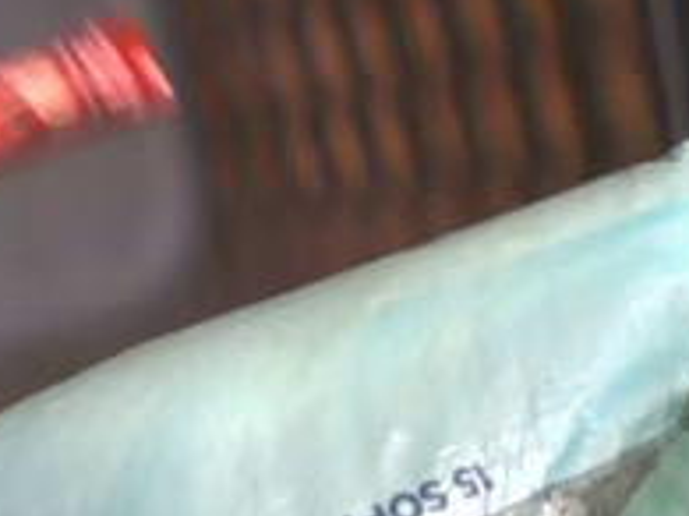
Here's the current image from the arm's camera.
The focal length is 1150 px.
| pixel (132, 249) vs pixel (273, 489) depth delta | 36.9 cm |
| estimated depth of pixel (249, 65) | 42.1 cm |
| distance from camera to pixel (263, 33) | 41.0 cm |
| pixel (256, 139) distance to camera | 42.7 cm |
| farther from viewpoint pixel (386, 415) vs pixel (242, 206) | pixel (242, 206) |
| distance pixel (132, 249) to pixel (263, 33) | 9.5 cm |
